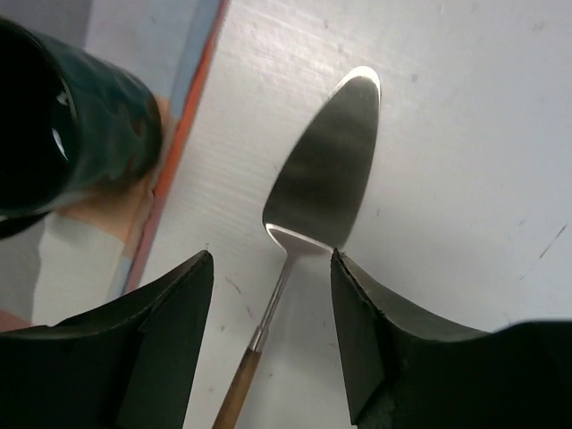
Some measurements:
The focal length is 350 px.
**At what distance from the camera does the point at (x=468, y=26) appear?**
7.8 in

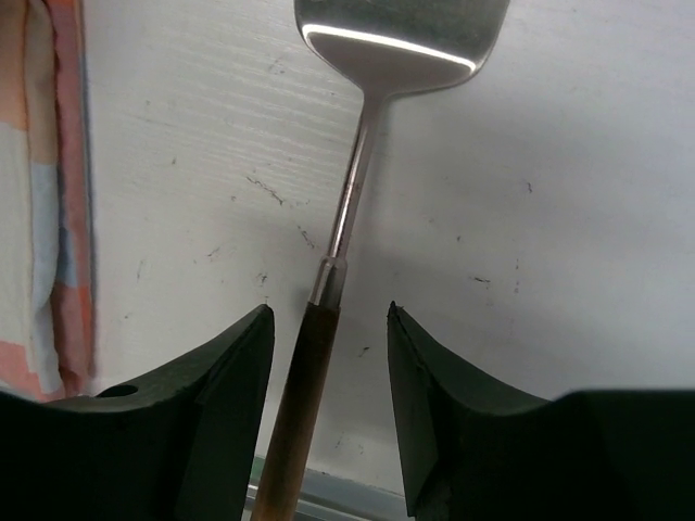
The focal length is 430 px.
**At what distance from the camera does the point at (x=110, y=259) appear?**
6.9 in

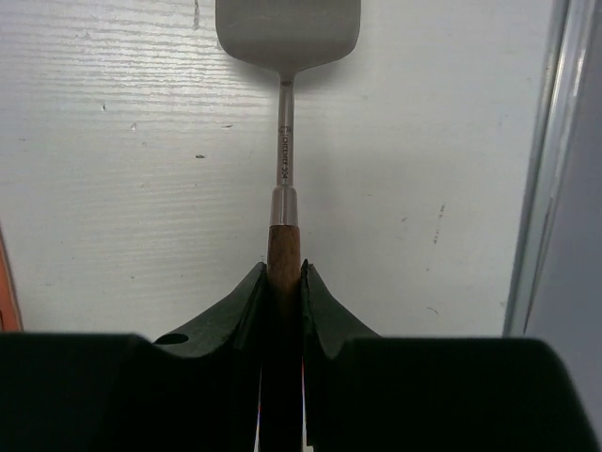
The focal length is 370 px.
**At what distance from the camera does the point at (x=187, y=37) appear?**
7.0 in

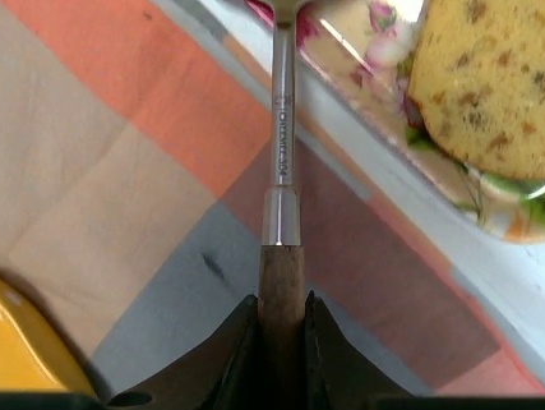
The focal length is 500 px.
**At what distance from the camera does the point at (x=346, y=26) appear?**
5.9 in

